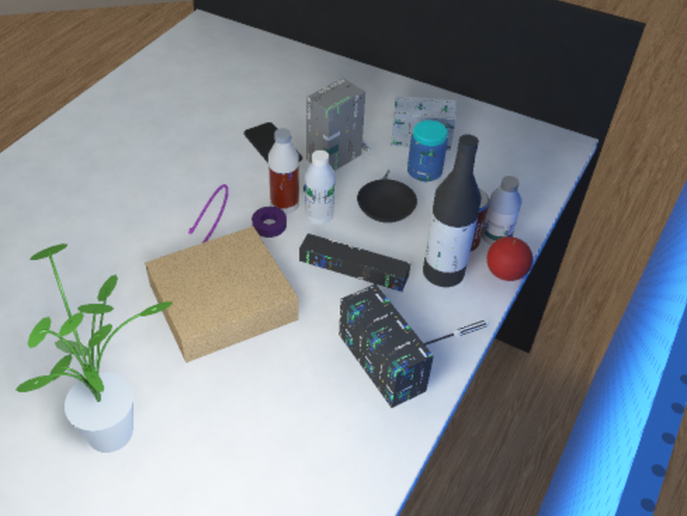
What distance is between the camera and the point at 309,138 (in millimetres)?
1568

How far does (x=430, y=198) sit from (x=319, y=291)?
0.33 metres

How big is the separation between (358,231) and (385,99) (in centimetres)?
43.6

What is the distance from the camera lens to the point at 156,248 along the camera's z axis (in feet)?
4.70

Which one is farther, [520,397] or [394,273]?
[520,397]

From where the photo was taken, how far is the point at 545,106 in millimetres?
1708

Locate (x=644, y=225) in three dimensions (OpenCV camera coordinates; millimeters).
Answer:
(1003, -109, 2638)

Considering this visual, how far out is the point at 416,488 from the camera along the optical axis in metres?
1.96

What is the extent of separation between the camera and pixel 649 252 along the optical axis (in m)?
2.55

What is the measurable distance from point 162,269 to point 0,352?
0.973ft

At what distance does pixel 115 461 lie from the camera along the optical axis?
1134 millimetres

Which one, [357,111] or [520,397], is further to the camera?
[520,397]

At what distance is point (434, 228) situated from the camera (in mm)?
1311

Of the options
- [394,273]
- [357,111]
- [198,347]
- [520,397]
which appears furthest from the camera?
[520,397]

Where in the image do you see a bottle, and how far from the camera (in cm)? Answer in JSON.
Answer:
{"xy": [319, 189], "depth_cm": 142.3}

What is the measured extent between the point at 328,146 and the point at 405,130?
0.19 meters

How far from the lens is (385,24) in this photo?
177.3 cm

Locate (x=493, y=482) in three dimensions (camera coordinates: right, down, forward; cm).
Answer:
(37.7, 56.6, 197.8)
